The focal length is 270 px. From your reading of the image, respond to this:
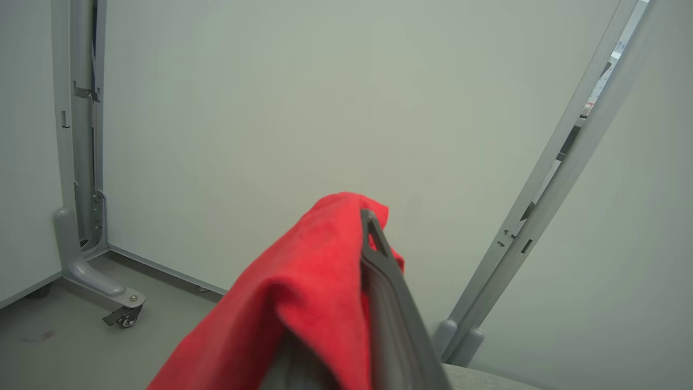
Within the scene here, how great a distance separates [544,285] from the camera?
58.3 centimetres

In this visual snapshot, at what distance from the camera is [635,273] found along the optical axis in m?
0.537

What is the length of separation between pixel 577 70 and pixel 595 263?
40.2 centimetres

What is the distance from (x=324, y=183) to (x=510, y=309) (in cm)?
52.5

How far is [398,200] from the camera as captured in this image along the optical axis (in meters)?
0.579

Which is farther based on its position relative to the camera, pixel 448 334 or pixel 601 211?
pixel 448 334

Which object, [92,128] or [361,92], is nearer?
[361,92]

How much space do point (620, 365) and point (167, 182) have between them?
47.37 inches

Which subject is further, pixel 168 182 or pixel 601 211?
pixel 168 182

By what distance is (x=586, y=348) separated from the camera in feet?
1.996

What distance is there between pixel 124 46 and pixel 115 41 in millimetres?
23

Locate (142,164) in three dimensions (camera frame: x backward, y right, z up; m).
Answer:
(-0.644, -0.503, 0.073)

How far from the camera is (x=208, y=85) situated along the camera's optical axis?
556mm

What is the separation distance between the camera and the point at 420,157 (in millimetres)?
544

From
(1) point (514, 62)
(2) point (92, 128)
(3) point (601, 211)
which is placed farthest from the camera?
(2) point (92, 128)

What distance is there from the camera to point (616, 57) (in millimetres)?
423

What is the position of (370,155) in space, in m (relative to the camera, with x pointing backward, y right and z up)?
(-0.557, 0.051, 0.082)

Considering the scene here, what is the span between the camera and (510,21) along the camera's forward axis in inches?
17.15

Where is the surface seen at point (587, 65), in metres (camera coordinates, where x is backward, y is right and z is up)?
(-0.439, 0.420, 0.224)

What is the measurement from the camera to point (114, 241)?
0.735 meters

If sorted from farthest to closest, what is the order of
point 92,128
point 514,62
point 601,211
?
point 92,128 > point 601,211 > point 514,62

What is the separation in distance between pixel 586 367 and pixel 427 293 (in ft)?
1.457

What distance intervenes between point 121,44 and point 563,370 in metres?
1.292
